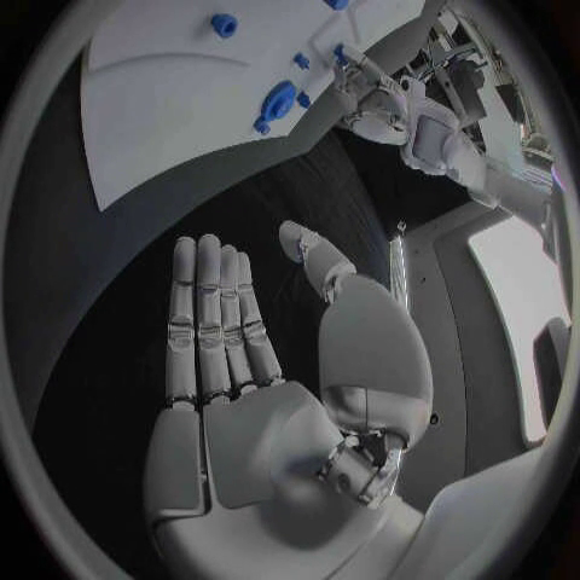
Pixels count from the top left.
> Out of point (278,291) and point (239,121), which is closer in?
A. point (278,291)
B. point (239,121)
B
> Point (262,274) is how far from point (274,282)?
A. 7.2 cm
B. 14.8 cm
A
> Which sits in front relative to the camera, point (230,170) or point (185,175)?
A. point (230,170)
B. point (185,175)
B
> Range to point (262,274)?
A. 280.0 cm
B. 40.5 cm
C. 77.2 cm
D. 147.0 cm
C
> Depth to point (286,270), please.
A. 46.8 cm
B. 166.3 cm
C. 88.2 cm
C
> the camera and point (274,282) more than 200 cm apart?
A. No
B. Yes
A
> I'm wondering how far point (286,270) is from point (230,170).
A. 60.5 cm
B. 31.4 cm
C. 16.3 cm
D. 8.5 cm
A
